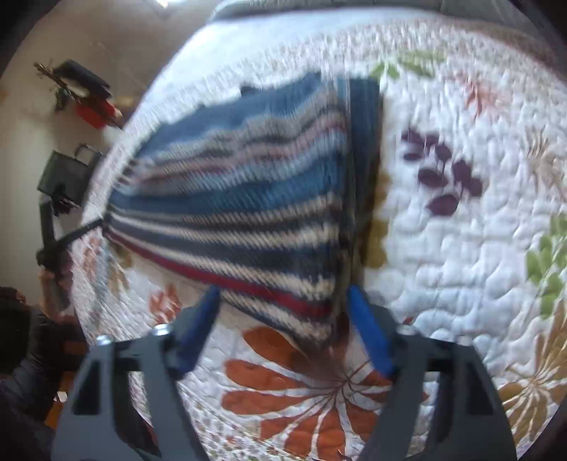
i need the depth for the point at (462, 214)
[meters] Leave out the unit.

0.120

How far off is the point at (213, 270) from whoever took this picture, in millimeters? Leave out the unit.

180

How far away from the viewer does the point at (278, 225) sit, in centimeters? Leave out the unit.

15.0

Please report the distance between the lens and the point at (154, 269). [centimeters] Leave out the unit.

25.9

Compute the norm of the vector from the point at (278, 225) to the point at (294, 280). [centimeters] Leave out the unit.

4.2

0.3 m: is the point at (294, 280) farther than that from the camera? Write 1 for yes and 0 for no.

0

